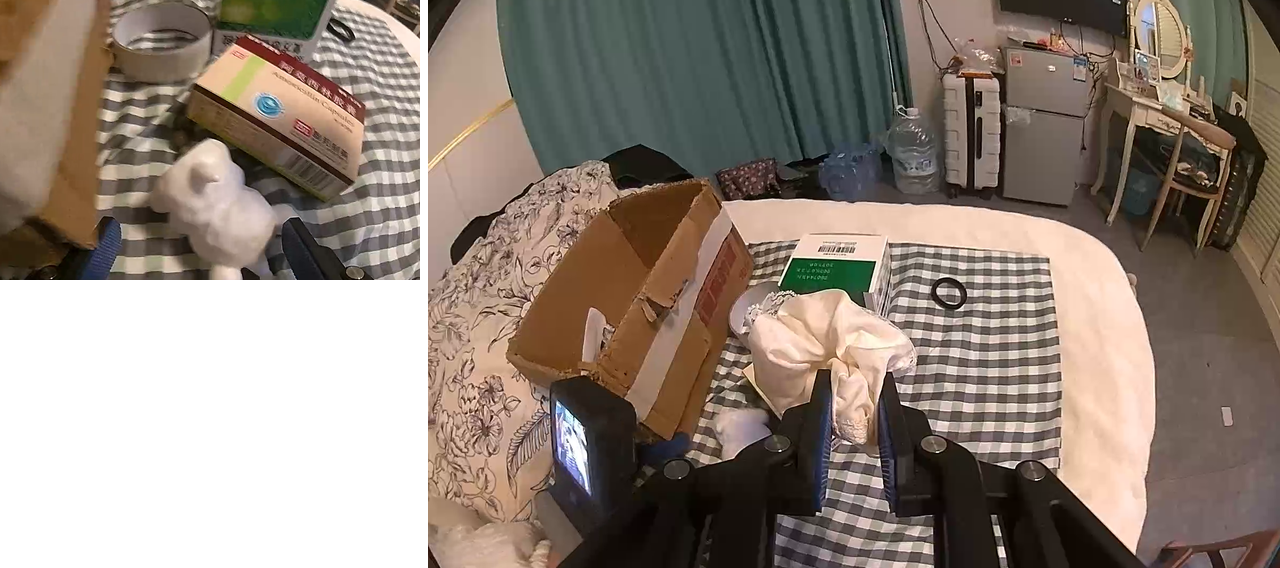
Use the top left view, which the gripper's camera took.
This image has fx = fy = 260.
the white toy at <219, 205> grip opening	1.5in.
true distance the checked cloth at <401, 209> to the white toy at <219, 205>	5.5in.
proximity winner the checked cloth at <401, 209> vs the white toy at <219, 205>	The white toy.
